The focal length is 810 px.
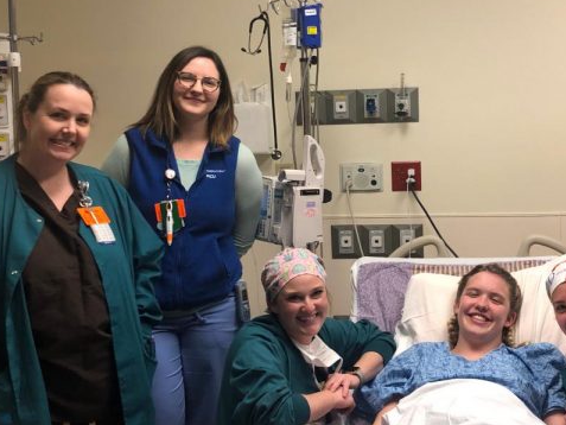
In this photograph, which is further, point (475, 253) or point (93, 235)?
point (475, 253)

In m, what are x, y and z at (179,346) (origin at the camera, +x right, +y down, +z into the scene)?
(-0.30, 0.39, 2.43)

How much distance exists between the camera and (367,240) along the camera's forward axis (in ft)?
11.4

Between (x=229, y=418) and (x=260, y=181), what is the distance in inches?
30.7

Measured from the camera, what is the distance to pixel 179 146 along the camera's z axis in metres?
2.40

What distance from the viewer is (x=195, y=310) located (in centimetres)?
239

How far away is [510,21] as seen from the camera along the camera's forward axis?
3.29 meters

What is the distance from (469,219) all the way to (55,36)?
2018mm

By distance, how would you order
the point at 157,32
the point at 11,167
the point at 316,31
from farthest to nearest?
the point at 157,32, the point at 316,31, the point at 11,167

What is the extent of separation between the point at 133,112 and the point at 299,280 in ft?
6.03

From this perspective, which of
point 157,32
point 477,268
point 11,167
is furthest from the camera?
point 157,32

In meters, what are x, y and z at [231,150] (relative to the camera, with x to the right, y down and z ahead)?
(-0.15, -0.19, 2.44)

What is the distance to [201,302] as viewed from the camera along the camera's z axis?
2380mm

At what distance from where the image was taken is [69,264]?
1917 millimetres

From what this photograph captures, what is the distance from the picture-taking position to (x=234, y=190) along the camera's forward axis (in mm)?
2456

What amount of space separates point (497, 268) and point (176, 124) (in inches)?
40.1

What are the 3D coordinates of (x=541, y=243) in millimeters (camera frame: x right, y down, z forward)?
(973, 119, 2987)

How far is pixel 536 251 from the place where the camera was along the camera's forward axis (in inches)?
134

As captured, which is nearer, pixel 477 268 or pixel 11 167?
pixel 11 167

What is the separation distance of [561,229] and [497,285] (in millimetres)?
1254

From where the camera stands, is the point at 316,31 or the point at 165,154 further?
the point at 316,31

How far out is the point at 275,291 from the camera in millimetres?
2141

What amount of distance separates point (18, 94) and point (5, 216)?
1379mm
